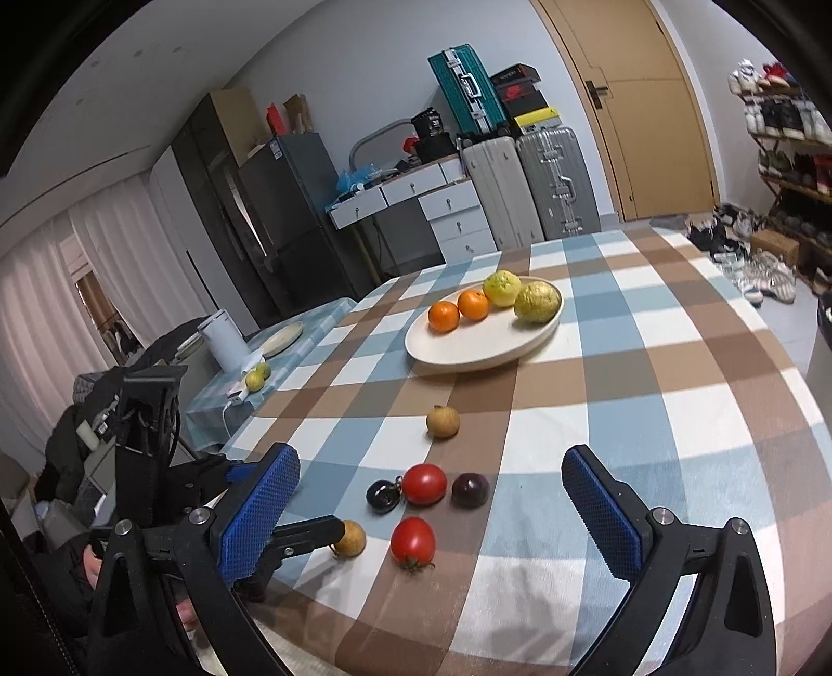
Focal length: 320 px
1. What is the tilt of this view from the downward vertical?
65°
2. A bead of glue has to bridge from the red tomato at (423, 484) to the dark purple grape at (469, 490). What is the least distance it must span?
10 millimetres
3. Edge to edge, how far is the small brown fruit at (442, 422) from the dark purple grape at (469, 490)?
60 millimetres
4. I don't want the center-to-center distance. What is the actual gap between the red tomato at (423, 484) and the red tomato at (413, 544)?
21 millimetres
